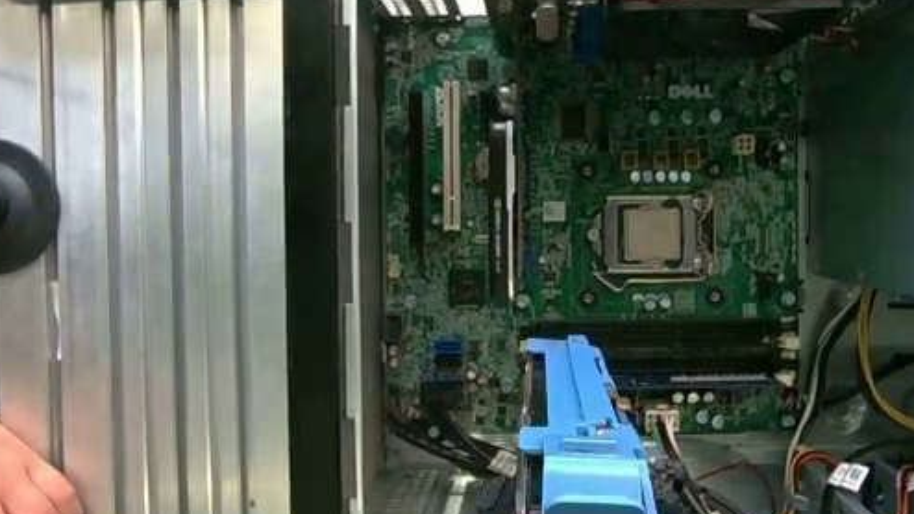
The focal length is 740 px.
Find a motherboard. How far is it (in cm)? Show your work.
Location: (605, 200)
Edge pixels: (385, 227), (798, 227)
Apparent size = 798 - 385 = 413 px
Physical size ≈ 24.3 cm
Depth = focal length · physical size / apparent size = 740 · 24.3 / 413 = 43.5 cm
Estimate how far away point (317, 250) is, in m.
0.28
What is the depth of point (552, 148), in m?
0.43
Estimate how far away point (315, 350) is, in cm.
27.8
